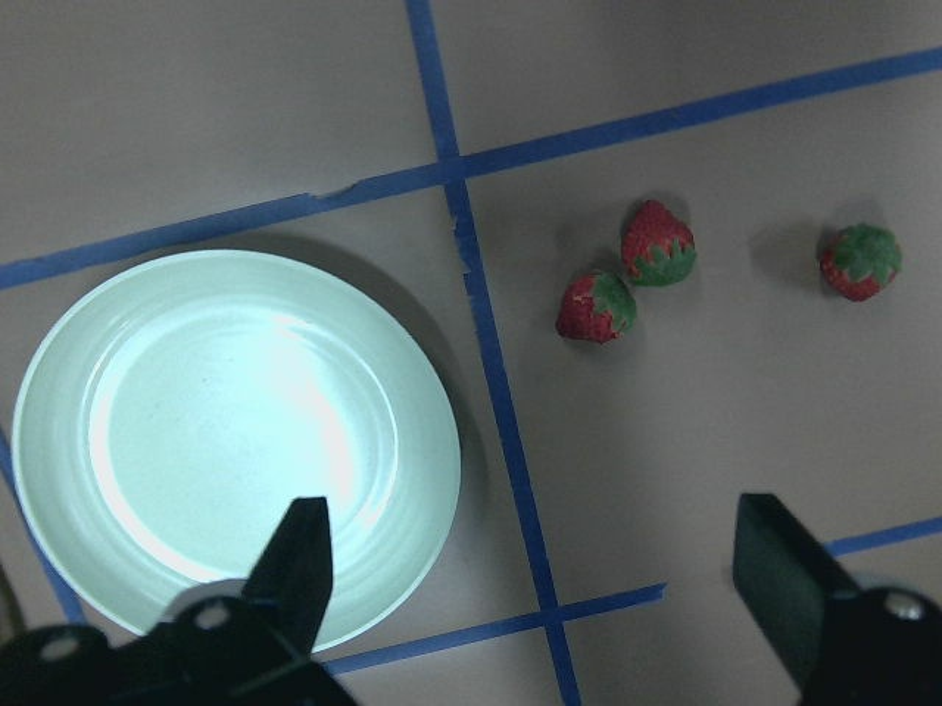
<question>Horizontally speaking, is the plate at (217,386) right of the tool tip?</question>
<answer>nope</answer>
